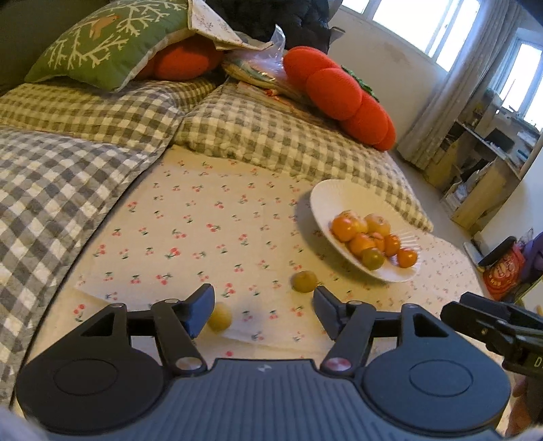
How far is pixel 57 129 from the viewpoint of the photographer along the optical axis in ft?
1.016

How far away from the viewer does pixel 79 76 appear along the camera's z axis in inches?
12.09

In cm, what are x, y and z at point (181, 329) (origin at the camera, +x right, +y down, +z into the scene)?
(-2.8, 3.3, 7.8)

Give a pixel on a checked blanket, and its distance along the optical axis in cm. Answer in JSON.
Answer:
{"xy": [50, 190], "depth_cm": 20.0}

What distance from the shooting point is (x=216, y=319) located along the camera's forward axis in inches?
8.89

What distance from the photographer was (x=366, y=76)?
1859mm

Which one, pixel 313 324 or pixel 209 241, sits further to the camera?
pixel 209 241

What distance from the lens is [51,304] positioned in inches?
7.03

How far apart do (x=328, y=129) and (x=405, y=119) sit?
84.40 inches

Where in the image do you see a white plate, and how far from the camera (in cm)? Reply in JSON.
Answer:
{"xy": [325, 199], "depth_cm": 39.2}

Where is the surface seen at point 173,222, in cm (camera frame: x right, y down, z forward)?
(-11.3, -1.3, 30.7)

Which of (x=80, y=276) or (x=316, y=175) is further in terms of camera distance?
(x=316, y=175)

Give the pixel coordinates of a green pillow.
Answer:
(105, 40)

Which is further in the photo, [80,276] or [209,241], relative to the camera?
[209,241]

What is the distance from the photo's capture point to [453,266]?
48.0 cm

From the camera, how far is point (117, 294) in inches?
8.64

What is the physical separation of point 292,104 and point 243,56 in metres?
0.190

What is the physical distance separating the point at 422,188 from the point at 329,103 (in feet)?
6.149

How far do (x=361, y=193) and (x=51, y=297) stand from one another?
0.483 metres

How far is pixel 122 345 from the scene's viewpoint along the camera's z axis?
0.203 feet
